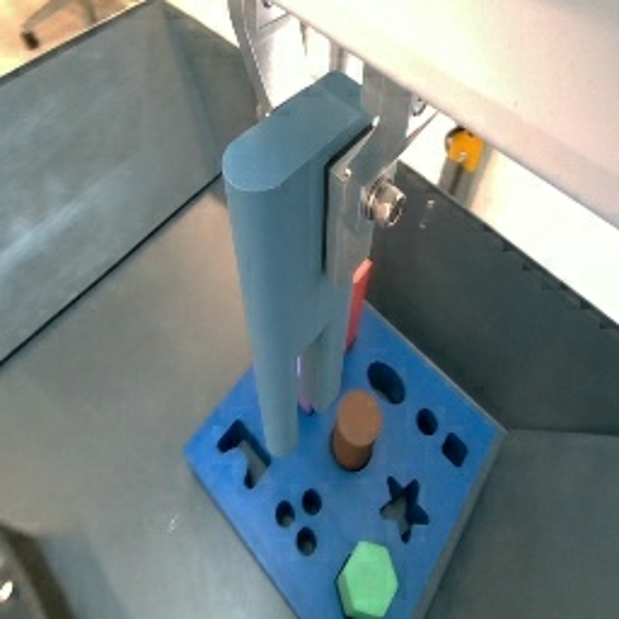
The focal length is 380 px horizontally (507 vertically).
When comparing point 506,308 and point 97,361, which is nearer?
point 506,308

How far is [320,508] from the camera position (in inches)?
14.14

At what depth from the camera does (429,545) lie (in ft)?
1.116

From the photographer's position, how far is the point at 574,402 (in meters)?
0.377

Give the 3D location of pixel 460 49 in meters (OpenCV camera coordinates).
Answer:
(0.029, -0.035, 0.067)

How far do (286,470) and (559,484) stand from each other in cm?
26.3

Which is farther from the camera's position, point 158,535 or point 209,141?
point 209,141

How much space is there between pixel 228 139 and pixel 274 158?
509mm

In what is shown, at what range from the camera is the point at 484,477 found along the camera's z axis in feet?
1.363

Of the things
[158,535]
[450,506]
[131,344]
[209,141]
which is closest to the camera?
[450,506]

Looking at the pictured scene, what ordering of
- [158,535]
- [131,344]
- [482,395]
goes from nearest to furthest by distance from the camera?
[158,535] → [482,395] → [131,344]

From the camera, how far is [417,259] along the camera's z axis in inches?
17.44

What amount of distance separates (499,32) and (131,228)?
54.7 centimetres

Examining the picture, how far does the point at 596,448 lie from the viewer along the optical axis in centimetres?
36.1

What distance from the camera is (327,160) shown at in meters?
0.118

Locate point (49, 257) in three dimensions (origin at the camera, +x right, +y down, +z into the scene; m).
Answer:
(-0.324, -0.050, 0.479)

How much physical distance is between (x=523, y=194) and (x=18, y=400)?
1.984 ft

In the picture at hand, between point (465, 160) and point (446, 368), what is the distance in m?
0.186

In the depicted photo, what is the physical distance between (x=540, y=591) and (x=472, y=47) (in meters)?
0.365

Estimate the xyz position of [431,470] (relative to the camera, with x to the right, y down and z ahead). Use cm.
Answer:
(12.7, 11.9, 36.9)

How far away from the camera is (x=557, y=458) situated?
0.378 metres

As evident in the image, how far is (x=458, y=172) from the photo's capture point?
431 millimetres

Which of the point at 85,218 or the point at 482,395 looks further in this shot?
the point at 85,218
